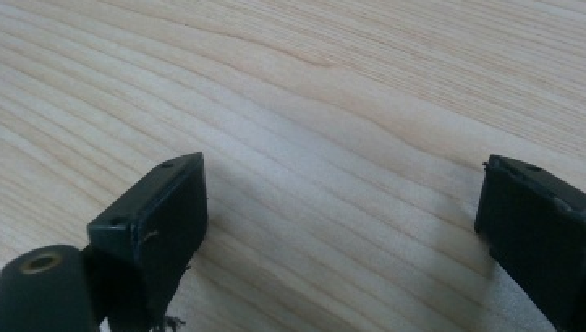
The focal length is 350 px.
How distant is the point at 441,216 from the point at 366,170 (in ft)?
0.09

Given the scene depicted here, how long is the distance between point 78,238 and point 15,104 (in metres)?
0.06

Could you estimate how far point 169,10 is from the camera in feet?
0.49

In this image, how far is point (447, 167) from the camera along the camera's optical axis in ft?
0.37

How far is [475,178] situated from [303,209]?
56 millimetres

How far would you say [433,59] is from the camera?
0.433 feet

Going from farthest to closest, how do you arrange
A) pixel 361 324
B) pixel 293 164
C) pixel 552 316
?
pixel 293 164, pixel 361 324, pixel 552 316

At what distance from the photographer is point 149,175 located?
0.268ft

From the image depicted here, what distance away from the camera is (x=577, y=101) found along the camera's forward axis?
121 mm

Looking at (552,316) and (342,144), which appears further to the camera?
(342,144)

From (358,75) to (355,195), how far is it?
0.05m

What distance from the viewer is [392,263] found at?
0.10 meters

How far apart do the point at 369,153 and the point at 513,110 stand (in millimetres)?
55

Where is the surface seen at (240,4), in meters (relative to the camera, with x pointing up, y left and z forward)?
(0.069, 0.022, 0.148)

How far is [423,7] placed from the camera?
144mm

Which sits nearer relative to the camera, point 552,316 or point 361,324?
point 552,316

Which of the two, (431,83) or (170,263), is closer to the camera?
(170,263)

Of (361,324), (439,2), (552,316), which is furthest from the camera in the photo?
(439,2)

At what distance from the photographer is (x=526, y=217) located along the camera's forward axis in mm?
70

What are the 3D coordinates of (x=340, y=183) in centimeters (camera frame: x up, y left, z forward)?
(-0.6, -1.5, 11.1)

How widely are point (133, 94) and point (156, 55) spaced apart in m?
0.02

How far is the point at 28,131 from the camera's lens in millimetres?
124

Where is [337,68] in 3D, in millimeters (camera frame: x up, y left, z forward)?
(37, -17, 131)
